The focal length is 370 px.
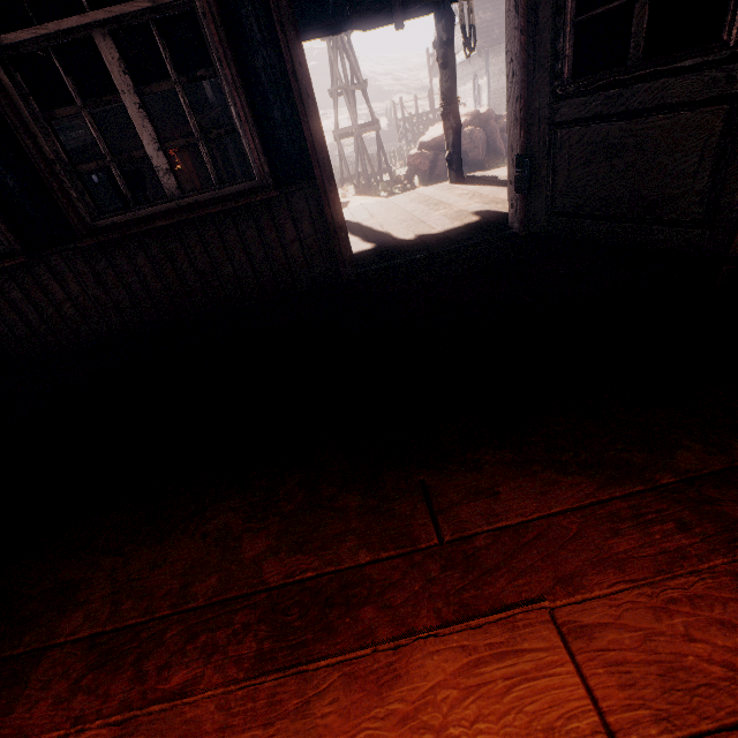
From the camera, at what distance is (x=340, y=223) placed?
3055 millimetres

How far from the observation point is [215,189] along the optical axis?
288 cm

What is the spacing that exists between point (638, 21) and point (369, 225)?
3.35m

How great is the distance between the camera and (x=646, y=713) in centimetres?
72

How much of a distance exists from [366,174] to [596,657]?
666 inches

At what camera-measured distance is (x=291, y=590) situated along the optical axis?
3.52 ft

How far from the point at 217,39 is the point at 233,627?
3227 mm

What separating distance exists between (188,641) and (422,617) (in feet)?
2.13

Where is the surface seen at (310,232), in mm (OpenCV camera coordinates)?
(-490, -1150, 3105)

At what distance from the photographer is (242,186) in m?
2.86

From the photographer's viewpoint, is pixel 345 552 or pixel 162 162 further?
pixel 162 162

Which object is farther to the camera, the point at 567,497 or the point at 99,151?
the point at 99,151

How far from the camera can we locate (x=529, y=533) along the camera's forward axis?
106cm

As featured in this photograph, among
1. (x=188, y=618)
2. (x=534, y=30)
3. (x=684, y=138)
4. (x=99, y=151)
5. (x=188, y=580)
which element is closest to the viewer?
(x=188, y=618)

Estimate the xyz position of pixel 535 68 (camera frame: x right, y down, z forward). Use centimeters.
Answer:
(119, -214, 263)

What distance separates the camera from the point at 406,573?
3.43 feet

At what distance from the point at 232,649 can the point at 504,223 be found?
387 cm

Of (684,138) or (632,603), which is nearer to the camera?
(632,603)

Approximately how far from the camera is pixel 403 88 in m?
54.3

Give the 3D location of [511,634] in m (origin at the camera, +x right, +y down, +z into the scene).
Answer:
(0.33, 0.62, 0.86)

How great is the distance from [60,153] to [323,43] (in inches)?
4044

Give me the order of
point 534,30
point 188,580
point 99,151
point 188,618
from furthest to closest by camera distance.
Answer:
1. point 99,151
2. point 534,30
3. point 188,580
4. point 188,618

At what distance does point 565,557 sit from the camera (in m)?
0.99
